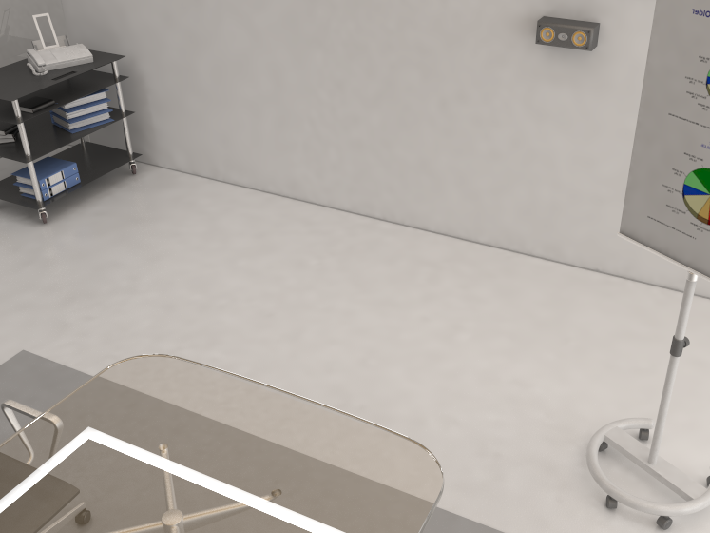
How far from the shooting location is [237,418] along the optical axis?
110 inches

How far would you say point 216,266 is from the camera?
506 cm

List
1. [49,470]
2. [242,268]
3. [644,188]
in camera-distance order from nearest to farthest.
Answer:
1. [49,470]
2. [644,188]
3. [242,268]

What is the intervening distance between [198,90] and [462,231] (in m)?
2.07

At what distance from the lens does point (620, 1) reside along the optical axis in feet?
13.6

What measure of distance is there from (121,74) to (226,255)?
5.95 ft

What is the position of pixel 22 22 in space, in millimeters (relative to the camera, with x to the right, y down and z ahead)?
(-2232, -1637, 5782)

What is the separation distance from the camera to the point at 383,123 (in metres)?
5.18

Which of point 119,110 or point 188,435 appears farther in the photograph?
point 119,110

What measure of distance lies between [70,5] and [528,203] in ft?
11.5

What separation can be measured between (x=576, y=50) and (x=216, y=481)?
2986mm

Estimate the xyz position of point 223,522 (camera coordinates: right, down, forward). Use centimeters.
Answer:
(-37, 73, 242)

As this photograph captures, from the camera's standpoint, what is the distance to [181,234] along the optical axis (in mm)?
5416

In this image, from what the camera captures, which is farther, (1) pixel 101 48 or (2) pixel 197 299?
(1) pixel 101 48

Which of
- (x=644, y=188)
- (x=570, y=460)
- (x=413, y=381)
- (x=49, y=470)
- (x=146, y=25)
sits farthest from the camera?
(x=146, y=25)

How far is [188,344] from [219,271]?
72 cm

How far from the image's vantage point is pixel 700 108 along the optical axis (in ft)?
8.88

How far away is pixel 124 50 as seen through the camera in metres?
5.96

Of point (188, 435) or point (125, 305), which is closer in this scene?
point (188, 435)

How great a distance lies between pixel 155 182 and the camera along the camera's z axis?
610 centimetres

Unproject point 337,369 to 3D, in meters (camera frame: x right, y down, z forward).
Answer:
(-0.08, 0.51, 4.18)

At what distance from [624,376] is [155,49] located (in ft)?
12.4

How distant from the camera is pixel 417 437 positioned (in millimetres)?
3743
